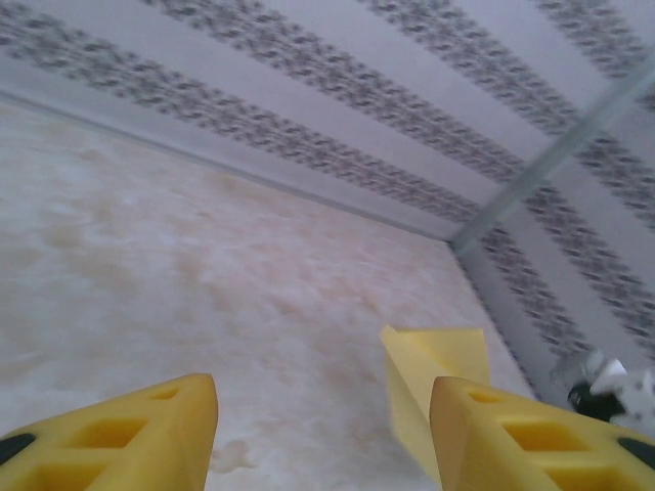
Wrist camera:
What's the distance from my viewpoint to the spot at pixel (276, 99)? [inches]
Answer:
24.7 inches
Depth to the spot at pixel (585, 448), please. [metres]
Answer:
0.062 metres
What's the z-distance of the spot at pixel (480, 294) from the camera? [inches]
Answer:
36.8 inches
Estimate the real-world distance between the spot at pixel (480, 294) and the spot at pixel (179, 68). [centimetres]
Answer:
77.1 centimetres
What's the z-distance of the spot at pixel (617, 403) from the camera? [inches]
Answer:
8.5 inches
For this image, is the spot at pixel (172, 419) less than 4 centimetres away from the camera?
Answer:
no
